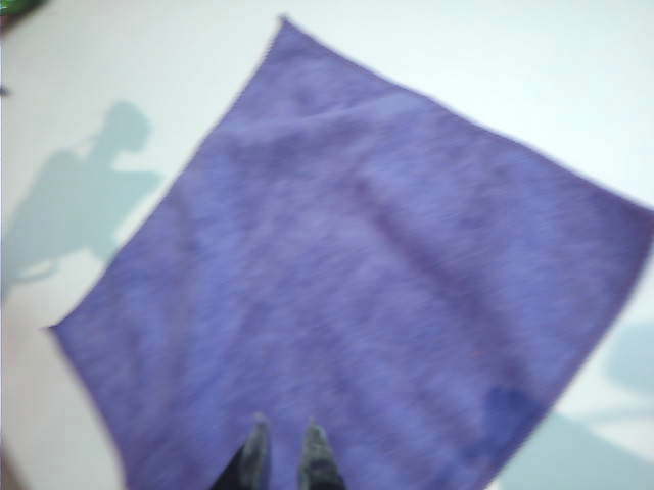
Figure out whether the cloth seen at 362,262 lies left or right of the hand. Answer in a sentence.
To bring the tool in line with the cloth seen at 362,262, nudge it right.
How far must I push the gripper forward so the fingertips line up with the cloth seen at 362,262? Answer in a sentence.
Ignoring sideways offset, the cloth seen at 362,262 is ahead of the fingertips along the gripper's pointing direction by 0.164 metres.
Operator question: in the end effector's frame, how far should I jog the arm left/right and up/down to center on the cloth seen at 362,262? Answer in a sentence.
The in-plane displacement from the gripper axis to the cloth seen at 362,262 amounts to 0.023 metres right and 0.070 metres down.
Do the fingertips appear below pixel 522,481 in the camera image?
No.
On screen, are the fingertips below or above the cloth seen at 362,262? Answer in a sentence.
In the image, the fingertips are below the cloth seen at 362,262.
